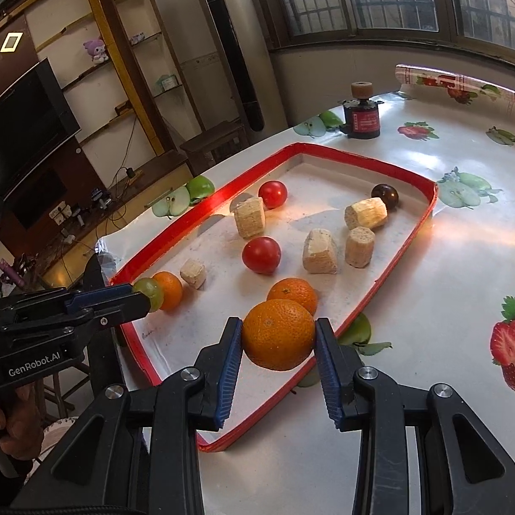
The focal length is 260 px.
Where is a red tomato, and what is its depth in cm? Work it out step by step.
Pixel: (261, 254)
Edges: (242, 255), (280, 255)
Apparent size = 280 − 242 = 38 px
Real size ≈ 3.3 cm
Depth = focal length × real size / apparent size = 260 × 3.3 / 38 = 22.6 cm
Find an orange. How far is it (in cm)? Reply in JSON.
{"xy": [277, 329], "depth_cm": 10.8}
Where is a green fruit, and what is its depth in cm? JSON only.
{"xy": [147, 286], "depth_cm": 17.6}
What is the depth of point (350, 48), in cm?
114.3
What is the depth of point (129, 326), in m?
0.20
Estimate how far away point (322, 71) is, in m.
1.43
